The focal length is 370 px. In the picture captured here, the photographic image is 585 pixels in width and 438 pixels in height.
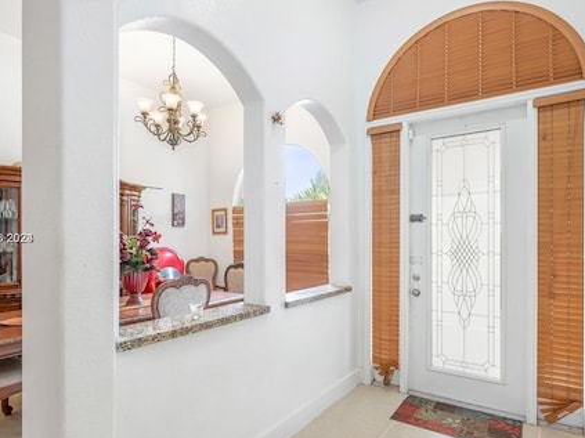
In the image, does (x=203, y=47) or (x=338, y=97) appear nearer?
(x=203, y=47)

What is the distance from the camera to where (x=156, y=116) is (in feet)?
12.7

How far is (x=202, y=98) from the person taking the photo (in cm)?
553

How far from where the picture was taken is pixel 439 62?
2.96 m

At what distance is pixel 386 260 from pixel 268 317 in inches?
51.2

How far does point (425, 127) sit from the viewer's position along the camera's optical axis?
304 cm

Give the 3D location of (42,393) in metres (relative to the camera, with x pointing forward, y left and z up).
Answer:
(1.33, 0.91, -0.64)

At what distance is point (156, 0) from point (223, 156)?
13.4 ft

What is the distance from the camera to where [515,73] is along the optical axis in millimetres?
2661

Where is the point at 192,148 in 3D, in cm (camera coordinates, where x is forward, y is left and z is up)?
(575, 151, 106)

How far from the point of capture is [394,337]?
306 cm

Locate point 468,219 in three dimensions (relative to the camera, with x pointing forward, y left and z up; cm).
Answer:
(284, -136, -1)

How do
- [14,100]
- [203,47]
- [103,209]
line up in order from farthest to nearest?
[14,100], [203,47], [103,209]

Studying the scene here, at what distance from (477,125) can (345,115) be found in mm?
1031

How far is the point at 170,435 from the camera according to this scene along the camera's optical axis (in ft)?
5.41

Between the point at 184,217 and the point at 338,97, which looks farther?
the point at 184,217

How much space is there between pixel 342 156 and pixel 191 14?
1713 millimetres

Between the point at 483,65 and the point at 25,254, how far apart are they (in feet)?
10.0

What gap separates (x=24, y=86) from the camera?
4.64 ft

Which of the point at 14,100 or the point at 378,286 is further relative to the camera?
the point at 14,100

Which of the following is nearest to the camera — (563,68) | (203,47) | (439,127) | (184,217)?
(203,47)

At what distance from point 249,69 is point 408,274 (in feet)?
6.47

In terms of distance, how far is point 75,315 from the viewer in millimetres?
1306
